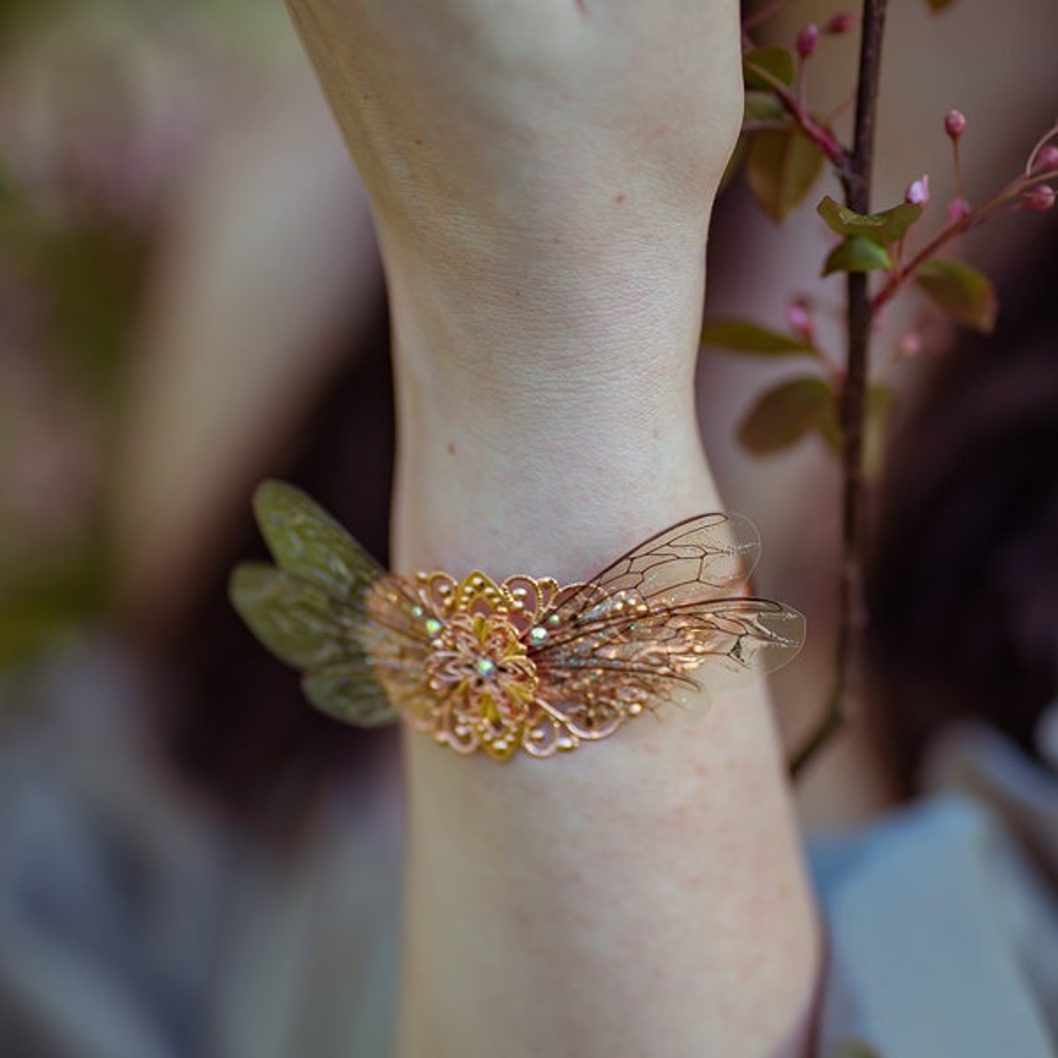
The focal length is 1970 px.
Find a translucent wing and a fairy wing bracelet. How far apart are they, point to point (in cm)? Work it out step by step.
Translucent wing: pixel (662, 626), depth ≈ 34.9 cm
Fairy wing bracelet: pixel (506, 630), depth ≈ 35.1 cm
Difference across the image ≈ 2.7 cm
Depth difference = 35.1 - 34.9 = 0.2 cm
Distance = √(difference across the image² + depth difference²) = √(2.7² + 0.2²) = 2.7 cm
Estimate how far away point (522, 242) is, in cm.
32.5
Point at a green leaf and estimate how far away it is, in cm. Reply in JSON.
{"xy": [752, 339], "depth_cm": 37.5}
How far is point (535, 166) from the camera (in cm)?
31.8
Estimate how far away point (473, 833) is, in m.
0.369
